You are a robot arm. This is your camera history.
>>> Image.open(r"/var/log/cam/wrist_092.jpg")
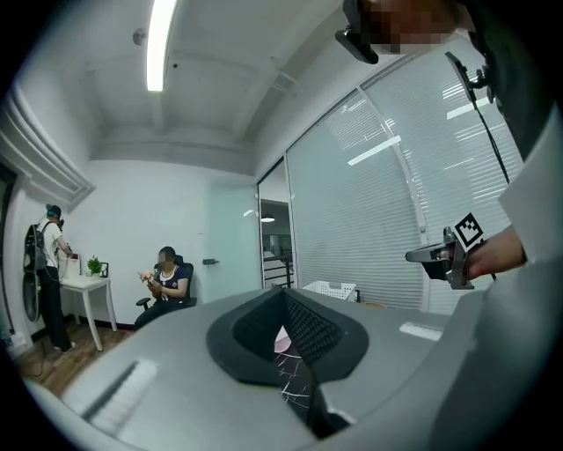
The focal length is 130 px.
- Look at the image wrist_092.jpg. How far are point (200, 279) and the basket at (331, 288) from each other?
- 72.1 inches.
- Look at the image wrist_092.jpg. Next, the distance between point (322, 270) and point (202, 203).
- 76.2 inches.
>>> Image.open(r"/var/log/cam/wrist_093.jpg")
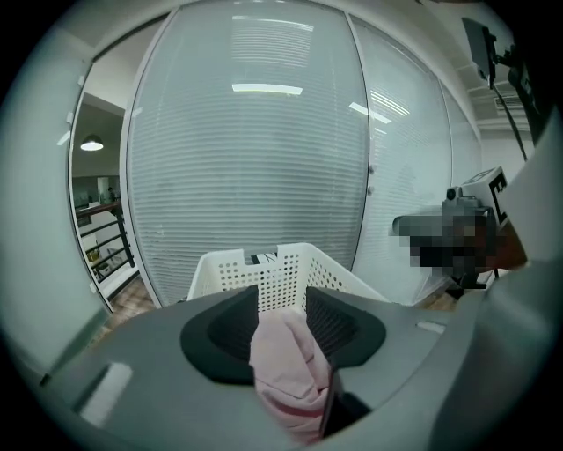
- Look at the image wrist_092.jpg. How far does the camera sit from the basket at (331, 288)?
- 30.2 inches.
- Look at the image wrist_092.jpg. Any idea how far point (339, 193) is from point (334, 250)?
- 18.6 inches.
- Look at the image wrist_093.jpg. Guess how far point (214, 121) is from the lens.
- 16.0 inches.
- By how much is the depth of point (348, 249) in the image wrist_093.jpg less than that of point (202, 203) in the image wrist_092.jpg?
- 49.8 inches.
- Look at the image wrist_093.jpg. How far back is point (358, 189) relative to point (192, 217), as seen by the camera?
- 3.0 inches.
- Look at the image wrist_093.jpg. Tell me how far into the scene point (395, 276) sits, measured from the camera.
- 29.7 inches.
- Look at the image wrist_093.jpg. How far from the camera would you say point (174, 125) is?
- 14.9 inches.
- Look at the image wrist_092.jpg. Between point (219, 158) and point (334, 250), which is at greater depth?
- Point (219, 158).
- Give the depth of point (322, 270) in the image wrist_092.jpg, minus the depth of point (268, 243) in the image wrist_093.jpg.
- 21.7 inches.
